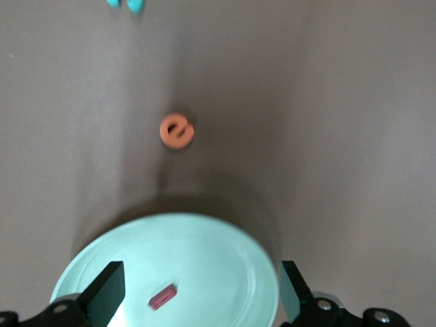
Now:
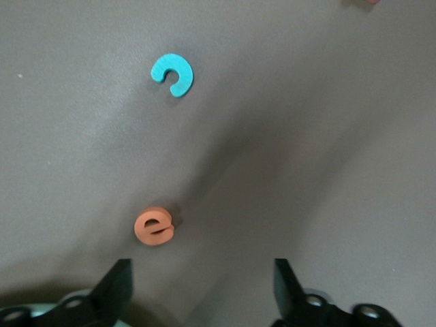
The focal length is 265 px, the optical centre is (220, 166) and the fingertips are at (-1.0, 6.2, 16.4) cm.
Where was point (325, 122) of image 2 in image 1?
out of view
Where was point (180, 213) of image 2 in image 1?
[191, 112]
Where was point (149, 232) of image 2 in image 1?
[175, 136]
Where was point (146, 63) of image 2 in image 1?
out of view
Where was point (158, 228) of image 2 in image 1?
[180, 130]
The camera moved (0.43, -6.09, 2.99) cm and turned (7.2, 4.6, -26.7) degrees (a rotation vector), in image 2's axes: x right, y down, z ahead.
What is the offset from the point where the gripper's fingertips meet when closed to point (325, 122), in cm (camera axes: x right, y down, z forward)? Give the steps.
In image 1: out of view, so can't triangulate
Depth ≈ 18.8 cm
Right of the camera = (x - centre x) × depth / focal length = (325 - 220) × 18.8 / 265 = 7.4 cm
Down from the camera = (y - centre y) × depth / focal length = (122 - 166) × 18.8 / 265 = -3.1 cm
Offset = (right, down, depth) - fingertips = (7.4, -3.1, 18.8) - (-1.0, 6.2, 16.4) = (8.4, -9.3, 2.4) cm
Between the fingers? no
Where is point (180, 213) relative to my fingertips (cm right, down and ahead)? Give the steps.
In image 1: (191, 112)
Lens distortion: small
With the camera's turn undone = (191, 112) rotated by (-7.2, -4.6, 26.7) degrees = (190, 133)
Parallax in y = 133 - 213 = -80 px
Pixels from centre = 133 - 166 = -33 px
Depth = (focal length × move down - pixels from centre × move ahead) / parallax = (265 × (-6.09) - (-33) × 2.99) / (-80) = (-1613.85 - (-98.67)) / (-80) = -1515.18 / (-80) = 18.9 cm
Right of the camera = (x - centre x) × depth / focal length = (180 - 220) × 18.9 / 265 = -2.9 cm
Down from the camera = (y - centre y) × depth / focal length = (213 - 166) × 18.9 / 265 = 3.4 cm
Offset = (right, down, depth) - fingertips = (-2.9, 3.4, 18.9) - (-1.0, 6.2, 16.4) = (-1.9, -2.8, 2.5) cm
Between the fingers? no
